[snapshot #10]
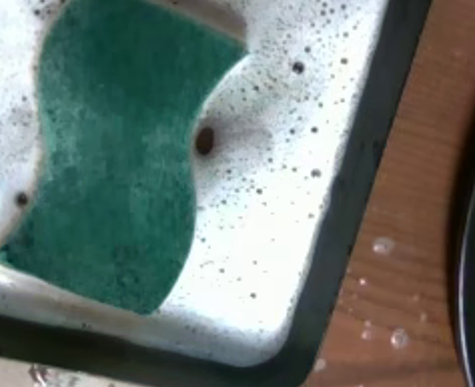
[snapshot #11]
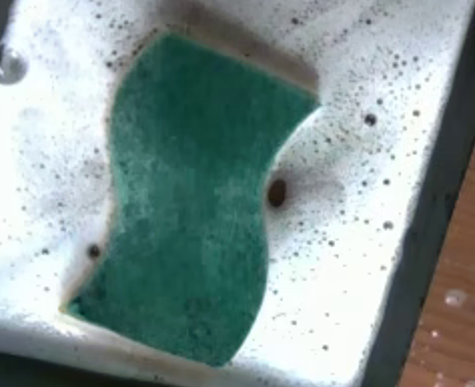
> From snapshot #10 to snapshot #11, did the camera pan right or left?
left
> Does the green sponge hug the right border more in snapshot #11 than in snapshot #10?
yes
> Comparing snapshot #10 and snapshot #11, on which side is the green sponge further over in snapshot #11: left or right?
right
